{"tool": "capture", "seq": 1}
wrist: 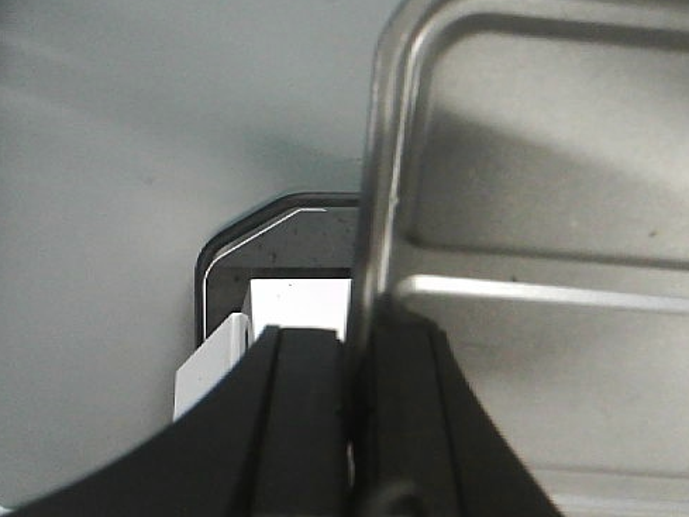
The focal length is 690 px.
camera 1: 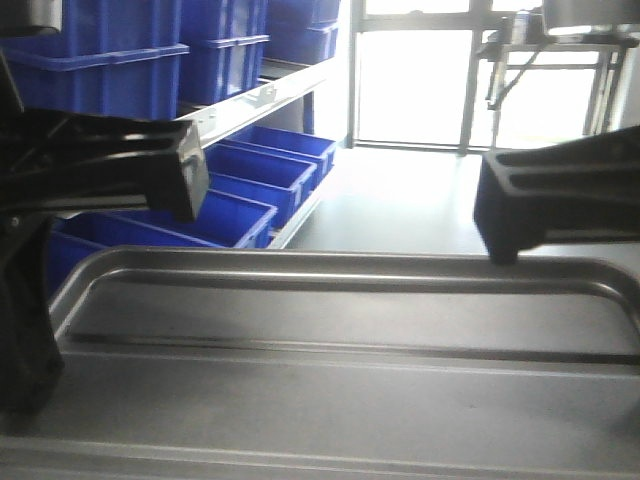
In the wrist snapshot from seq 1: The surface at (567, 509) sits 6.6 inches from the camera.
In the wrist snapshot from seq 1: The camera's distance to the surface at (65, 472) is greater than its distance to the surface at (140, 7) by 10.0 inches.
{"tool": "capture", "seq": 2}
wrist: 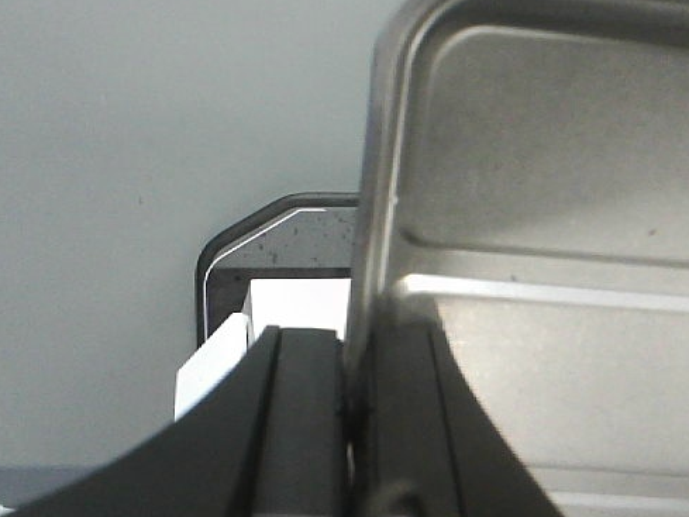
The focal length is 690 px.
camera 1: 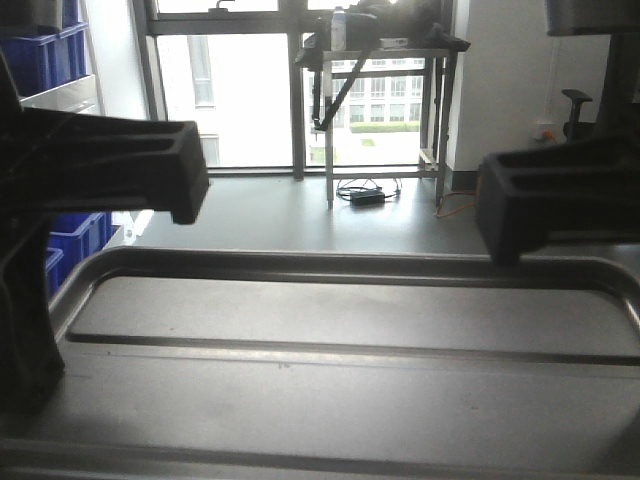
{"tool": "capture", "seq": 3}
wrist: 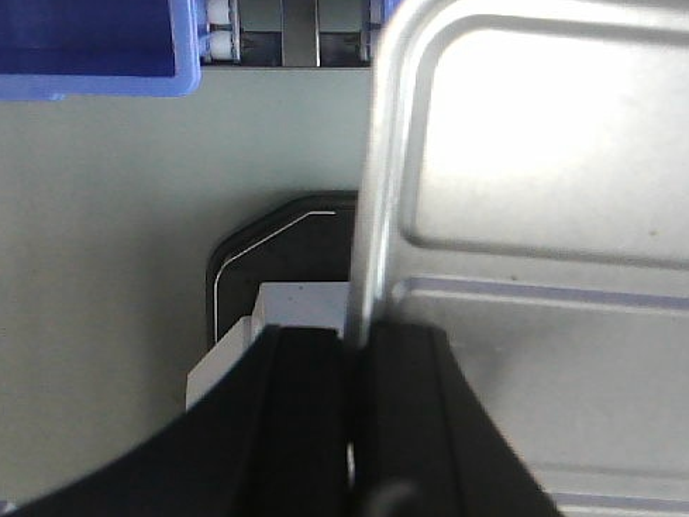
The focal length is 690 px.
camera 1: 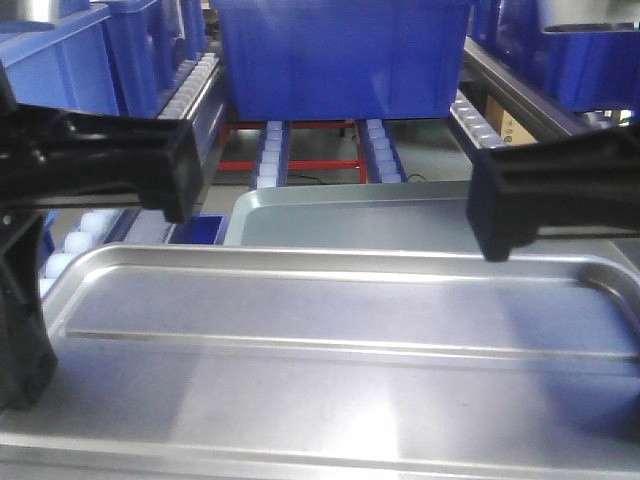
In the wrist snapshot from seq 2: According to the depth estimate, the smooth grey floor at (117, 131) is 35.1 inches from the camera.
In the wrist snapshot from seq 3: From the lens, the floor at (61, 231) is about 35.5 inches away.
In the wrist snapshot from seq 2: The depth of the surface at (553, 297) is 5.7 inches.
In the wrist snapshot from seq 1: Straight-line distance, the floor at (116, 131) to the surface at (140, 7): 6.3 inches.
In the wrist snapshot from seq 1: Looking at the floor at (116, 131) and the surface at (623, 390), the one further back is the floor at (116, 131).
